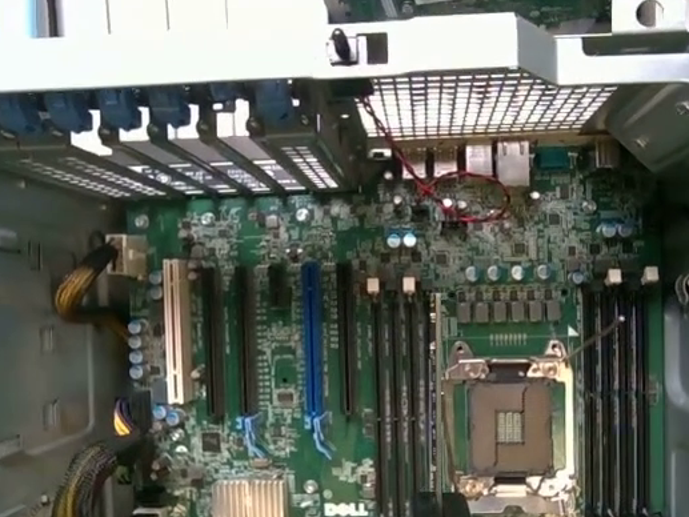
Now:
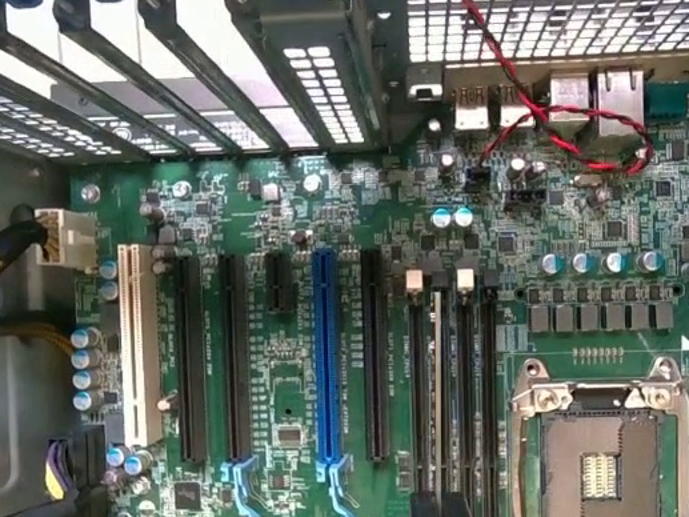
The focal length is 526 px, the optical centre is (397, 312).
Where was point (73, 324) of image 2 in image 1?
[129, 317]
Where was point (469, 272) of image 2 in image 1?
[412, 279]
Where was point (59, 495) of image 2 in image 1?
[125, 432]
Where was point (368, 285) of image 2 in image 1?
[341, 289]
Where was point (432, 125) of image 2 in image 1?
[386, 175]
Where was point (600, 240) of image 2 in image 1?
[509, 256]
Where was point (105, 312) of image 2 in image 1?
[152, 308]
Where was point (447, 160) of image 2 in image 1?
[397, 199]
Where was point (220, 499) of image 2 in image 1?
[235, 444]
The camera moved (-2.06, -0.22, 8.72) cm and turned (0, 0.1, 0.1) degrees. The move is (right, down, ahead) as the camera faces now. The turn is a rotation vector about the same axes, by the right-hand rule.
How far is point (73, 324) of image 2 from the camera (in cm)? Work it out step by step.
In image 1: (129, 317)
Lens distortion: small
Without the rotation = (129, 317) rotated by (0, -0.1, -0.1) degrees = (128, 317)
Shift in x = 128 - 73 = 55 px
Pixels from centre = 128 - 397 = -269 px
Depth = (focal length * move right - pixels from centre * move ahead) / shift = (526 * (-2.06) - (-269) * 8.72) / 55 = (-1083.56 - (-2345.68)) / 55 = 1262.12 / 55 = 22.9 cm
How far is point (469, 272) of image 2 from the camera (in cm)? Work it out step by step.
In image 1: (412, 279)
Lens distortion: small
Without the rotation = (412, 279) rotated by (0, -0.1, -0.1) degrees = (411, 279)
Shift in x = 411 - 469 = -58 px
Pixels from centre = 411 - 397 = 14 px
Depth = (focal length * move right - pixels from centre * move ahead) / shift = (526 * (-2.06) - 14 * 8.72) / (-58) = (-1083.56 - 122.08) / (-58) = -1205.64 / (-58) = 20.8 cm
